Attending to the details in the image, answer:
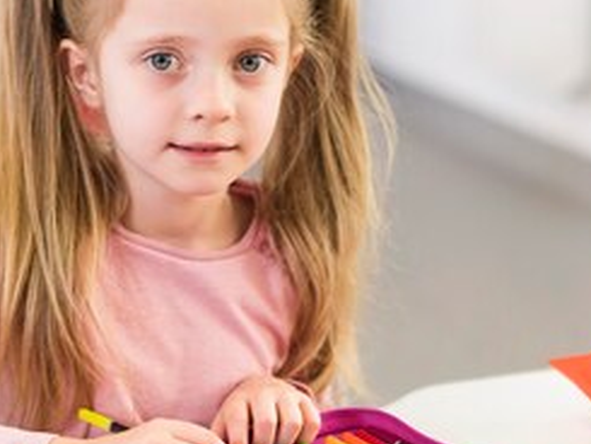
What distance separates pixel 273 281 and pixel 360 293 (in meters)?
0.09

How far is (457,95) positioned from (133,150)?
3.87 meters

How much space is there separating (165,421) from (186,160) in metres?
0.18

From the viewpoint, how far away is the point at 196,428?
1.35m

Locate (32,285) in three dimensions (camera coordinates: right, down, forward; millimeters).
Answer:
(-180, 44, 1456)

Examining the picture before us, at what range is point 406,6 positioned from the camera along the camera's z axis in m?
5.45

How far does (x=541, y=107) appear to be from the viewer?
15.9 feet

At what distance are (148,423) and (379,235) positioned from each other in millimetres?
389

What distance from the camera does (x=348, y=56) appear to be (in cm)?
156

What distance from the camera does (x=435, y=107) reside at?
17.6 feet

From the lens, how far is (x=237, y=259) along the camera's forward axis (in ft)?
5.07

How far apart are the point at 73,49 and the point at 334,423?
1.04 ft

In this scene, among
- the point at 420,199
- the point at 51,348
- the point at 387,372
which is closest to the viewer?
the point at 51,348

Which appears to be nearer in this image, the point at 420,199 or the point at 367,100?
the point at 367,100

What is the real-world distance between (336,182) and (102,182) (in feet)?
0.58

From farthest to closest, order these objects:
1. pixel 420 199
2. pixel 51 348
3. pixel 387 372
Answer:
pixel 420 199
pixel 387 372
pixel 51 348

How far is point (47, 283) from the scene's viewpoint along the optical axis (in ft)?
4.77

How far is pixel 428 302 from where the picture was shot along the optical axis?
12.7 feet

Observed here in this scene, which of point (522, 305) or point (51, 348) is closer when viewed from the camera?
point (51, 348)

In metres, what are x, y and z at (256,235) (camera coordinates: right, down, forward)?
(-0.03, 0.01, 1.57)

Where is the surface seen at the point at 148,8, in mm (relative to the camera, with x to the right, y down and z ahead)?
(-97, -141, 1405)

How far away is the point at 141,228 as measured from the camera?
5.01 ft

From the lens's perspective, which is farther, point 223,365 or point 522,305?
point 522,305
